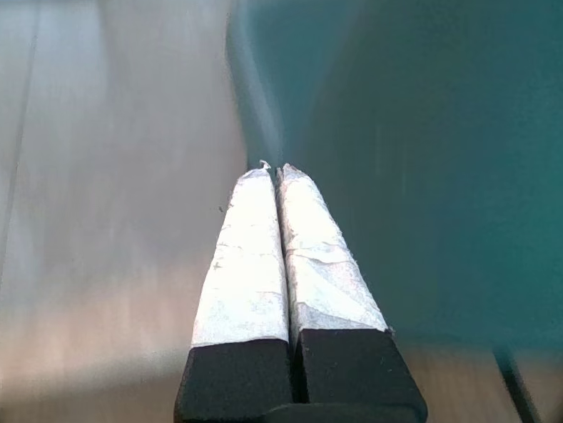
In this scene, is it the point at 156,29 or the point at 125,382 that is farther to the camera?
the point at 156,29

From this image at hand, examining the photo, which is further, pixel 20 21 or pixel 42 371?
pixel 20 21

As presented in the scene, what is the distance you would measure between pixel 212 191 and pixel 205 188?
0.02m

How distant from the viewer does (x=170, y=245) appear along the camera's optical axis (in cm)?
99.0

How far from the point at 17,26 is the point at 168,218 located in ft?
3.66

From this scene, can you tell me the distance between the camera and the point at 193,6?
5.942ft

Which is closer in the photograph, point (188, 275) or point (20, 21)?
point (188, 275)

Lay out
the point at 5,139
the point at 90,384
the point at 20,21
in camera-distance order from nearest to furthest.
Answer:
the point at 90,384, the point at 5,139, the point at 20,21

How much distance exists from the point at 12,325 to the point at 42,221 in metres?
0.27

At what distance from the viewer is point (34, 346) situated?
777 mm

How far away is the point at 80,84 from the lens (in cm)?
136.6

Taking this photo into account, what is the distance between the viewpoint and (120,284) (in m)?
0.90

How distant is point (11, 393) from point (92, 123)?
30.13 inches

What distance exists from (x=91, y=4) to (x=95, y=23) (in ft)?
0.53

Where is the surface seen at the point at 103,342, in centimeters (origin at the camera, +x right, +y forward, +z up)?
(-32.3, 80.4, -23.7)

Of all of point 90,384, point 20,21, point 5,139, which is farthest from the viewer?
point 20,21

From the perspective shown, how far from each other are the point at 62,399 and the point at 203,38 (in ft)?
4.31

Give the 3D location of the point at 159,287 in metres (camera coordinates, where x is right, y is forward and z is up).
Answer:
(-0.246, 0.906, -0.152)

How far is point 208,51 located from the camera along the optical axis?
1.59m

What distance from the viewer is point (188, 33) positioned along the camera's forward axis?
165.4 cm

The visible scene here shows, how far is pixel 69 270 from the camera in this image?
90.4 cm

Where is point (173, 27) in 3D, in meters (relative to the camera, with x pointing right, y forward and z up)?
(-0.405, 1.675, 0.686)

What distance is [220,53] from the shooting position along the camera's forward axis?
156.3 centimetres
